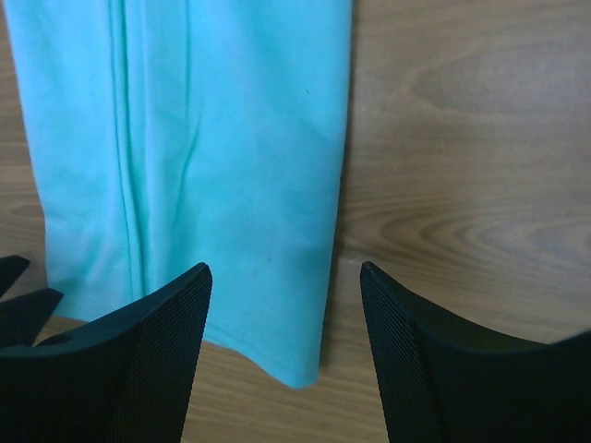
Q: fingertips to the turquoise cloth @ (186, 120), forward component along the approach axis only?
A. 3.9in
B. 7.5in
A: A
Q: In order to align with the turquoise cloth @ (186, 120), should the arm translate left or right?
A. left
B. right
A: A
